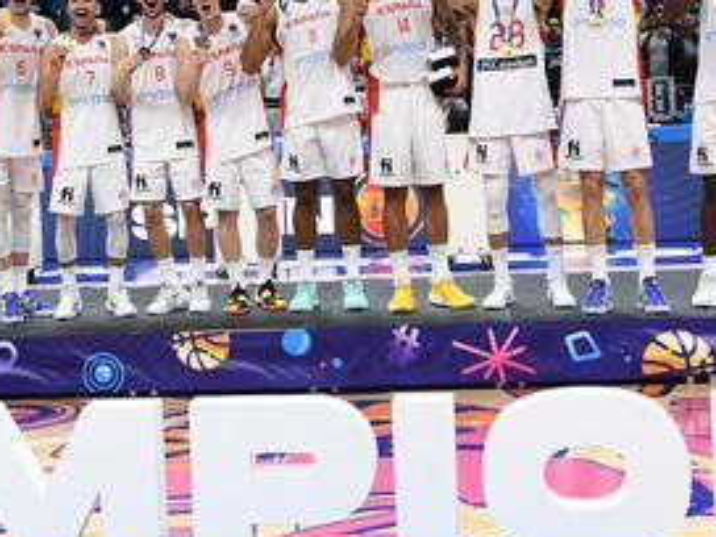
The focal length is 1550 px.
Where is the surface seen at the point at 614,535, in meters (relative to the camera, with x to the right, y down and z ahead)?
(0.71, 0.74, 4.36)

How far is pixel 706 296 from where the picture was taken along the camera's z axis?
780 cm

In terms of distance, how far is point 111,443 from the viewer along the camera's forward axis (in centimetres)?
441

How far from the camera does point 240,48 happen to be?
8032 millimetres

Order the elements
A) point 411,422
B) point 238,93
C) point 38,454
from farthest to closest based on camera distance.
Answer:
point 238,93, point 38,454, point 411,422

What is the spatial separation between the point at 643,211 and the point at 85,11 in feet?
10.1

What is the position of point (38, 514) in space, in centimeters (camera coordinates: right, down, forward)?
(-93, 71, 448)

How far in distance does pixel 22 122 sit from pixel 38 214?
4.02 m

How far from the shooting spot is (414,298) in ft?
27.8

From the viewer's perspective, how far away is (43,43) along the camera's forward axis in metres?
8.18

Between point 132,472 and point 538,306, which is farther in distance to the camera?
point 538,306

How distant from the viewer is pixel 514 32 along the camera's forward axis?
758 cm

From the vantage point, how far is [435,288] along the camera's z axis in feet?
27.0

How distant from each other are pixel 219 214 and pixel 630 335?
225 cm

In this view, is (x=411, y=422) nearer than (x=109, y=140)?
Yes

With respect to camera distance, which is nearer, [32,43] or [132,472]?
[132,472]

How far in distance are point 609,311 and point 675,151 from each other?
556 centimetres

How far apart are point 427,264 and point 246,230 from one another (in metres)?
1.95

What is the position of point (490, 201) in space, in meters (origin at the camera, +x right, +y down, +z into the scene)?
(0.66, -0.34, 7.77)

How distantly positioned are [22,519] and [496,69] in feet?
12.9

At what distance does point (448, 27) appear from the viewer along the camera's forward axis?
8.91m

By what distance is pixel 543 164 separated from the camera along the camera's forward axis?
7.60 meters

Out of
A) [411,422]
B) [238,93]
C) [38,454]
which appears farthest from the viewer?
[238,93]
